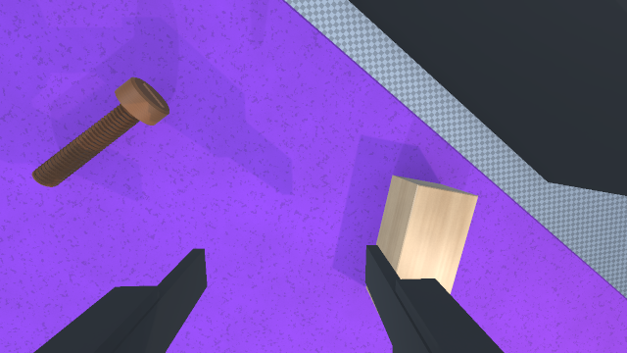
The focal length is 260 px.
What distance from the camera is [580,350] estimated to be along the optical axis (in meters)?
0.26

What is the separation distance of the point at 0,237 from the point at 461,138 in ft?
3.32

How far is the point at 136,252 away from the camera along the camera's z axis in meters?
0.21

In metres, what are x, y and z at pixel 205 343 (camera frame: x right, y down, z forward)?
(-0.095, 0.147, 0.225)

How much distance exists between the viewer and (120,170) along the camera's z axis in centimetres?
19.9

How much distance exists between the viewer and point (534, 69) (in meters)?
0.54

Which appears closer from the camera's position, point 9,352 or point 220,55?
point 220,55

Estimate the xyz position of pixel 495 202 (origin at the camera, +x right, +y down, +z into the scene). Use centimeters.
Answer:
(16.0, 2.3, 22.5)

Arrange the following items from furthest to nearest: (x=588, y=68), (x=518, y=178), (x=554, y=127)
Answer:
(x=518, y=178), (x=554, y=127), (x=588, y=68)

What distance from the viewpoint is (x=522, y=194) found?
90.9cm

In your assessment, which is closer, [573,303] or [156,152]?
[156,152]

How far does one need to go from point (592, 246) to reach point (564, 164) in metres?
0.47

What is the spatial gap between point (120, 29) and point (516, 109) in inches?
33.62

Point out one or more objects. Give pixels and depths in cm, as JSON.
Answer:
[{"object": "block", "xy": [425, 229], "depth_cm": 17.5}, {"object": "bolt", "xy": [105, 130], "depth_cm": 17.4}]

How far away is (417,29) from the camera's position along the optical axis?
68.0 centimetres

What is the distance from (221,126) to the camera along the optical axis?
19.9 centimetres

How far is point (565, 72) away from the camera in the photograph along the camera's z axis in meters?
0.50

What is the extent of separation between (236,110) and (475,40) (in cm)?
63.1
